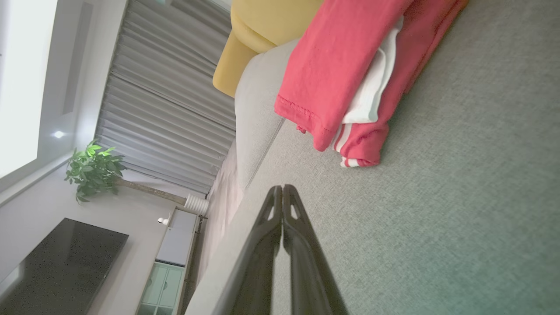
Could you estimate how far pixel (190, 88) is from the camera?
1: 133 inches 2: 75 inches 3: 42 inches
1
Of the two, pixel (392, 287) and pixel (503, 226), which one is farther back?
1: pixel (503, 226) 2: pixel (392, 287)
2
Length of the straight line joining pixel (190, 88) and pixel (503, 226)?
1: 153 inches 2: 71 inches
1
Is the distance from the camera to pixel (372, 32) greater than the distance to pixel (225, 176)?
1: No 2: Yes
1
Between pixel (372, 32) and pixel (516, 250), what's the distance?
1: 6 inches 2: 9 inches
1
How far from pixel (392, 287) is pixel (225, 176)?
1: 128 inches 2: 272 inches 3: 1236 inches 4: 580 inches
1
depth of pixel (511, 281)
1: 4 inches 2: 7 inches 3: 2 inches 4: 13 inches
1
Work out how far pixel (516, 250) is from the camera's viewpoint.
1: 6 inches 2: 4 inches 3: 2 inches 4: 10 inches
2
